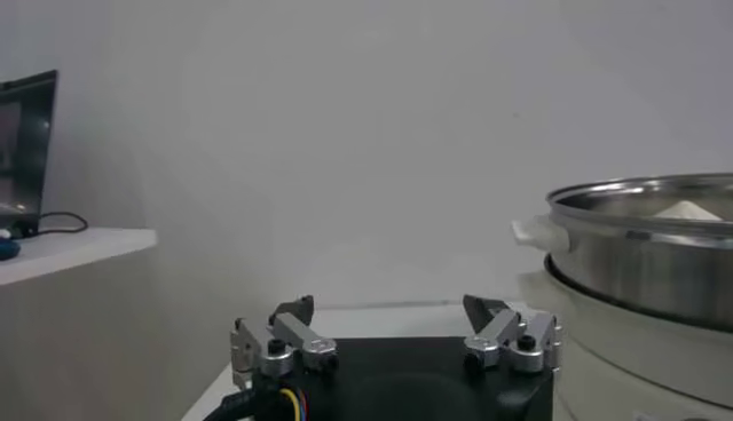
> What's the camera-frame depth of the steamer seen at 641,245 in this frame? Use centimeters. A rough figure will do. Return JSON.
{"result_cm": 27}
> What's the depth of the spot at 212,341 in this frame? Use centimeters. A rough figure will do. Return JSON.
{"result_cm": 78}
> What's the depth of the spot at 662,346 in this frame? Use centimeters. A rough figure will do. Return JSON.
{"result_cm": 27}
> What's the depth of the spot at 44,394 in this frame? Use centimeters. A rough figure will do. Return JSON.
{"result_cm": 85}
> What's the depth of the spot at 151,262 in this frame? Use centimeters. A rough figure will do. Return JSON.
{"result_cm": 75}
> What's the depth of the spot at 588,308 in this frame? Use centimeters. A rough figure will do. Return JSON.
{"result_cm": 31}
